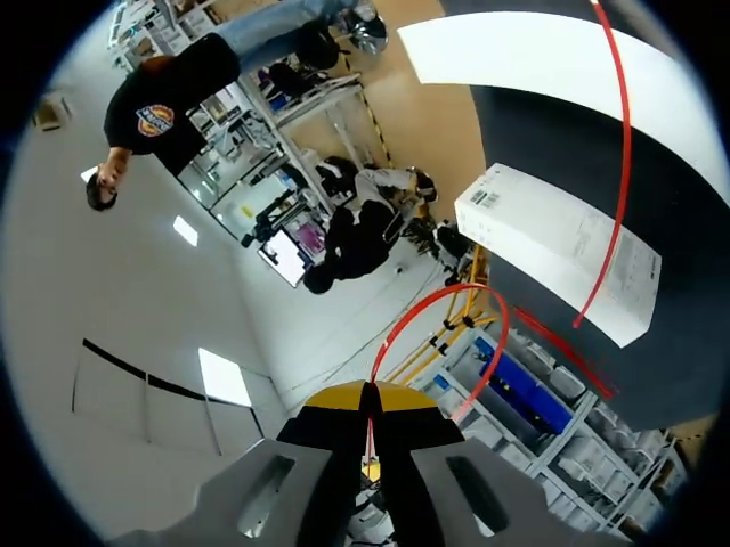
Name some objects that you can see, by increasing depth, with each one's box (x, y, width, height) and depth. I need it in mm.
- white plastic bin: [497, 443, 33, 29], 1091 mm
- white plastic bin: [463, 416, 40, 32], 1285 mm
- white plastic bin: [437, 387, 28, 29], 1490 mm
- yellow metal frame: [386, 246, 112, 139], 1936 mm

